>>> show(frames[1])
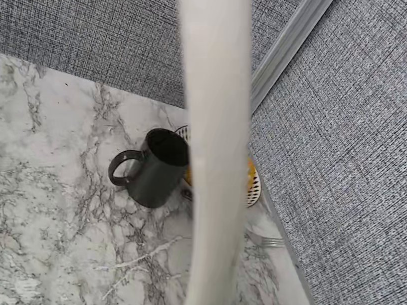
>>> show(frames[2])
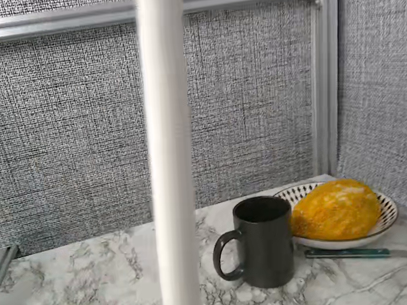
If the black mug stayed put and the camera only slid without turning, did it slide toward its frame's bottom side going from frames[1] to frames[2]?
no

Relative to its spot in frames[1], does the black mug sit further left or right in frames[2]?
right

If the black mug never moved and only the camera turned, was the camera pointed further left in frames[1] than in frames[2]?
no

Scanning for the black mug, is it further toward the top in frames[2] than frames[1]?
no

